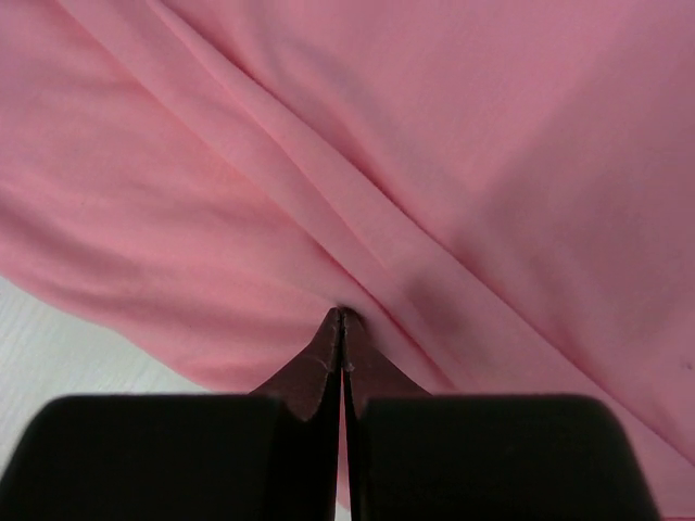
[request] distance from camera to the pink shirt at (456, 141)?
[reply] Roughly 14.7 cm from the viewpoint.
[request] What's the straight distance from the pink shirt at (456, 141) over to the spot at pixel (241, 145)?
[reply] 7.6 cm or so.
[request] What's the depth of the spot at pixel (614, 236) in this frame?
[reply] I'd say 14.6 cm.
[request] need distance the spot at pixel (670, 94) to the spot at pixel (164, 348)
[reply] Roughly 20.0 cm in a straight line.
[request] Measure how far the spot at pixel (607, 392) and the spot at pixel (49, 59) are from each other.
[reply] 23.8 cm or so.
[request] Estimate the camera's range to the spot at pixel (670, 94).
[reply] I'd say 13.6 cm.
